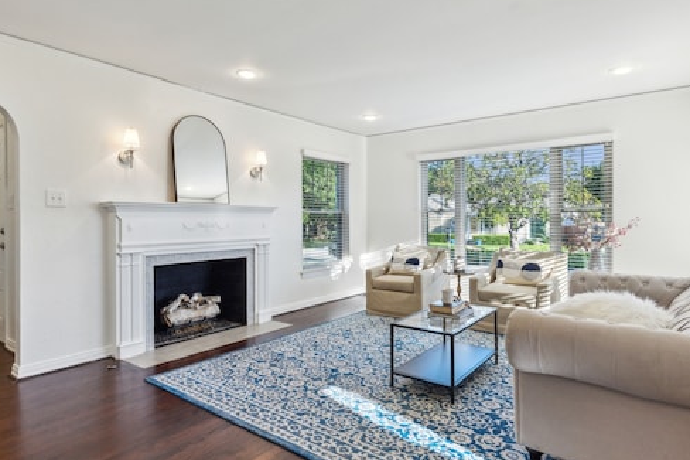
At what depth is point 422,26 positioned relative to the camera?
2889 millimetres

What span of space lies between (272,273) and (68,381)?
7.95 ft

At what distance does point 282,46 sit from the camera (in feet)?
10.6

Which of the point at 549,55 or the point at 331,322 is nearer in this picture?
the point at 549,55

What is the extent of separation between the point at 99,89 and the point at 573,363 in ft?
12.7

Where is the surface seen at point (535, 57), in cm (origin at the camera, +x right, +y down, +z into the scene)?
(154, -140, 346)

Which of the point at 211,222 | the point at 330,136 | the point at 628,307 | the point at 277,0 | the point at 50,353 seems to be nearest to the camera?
the point at 628,307

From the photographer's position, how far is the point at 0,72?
118 inches

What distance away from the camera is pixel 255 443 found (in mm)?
2236

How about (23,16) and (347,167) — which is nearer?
(23,16)

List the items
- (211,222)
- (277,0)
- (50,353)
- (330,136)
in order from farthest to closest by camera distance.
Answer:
(330,136)
(211,222)
(50,353)
(277,0)

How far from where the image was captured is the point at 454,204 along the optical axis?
5.92 metres

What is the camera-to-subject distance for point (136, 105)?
149 inches

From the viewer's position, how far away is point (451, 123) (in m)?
5.84

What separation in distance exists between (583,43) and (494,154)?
237 centimetres

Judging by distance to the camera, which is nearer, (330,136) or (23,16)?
(23,16)

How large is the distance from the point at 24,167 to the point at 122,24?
131 centimetres

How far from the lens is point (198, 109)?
4306 millimetres

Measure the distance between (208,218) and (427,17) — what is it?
8.89ft

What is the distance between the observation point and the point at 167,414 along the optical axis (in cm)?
256

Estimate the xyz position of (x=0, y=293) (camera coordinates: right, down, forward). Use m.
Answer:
(-3.31, 0.61, 4.04)

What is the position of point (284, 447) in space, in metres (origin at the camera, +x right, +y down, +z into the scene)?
(-0.31, 1.11, 2.18)

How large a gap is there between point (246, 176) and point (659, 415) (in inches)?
163
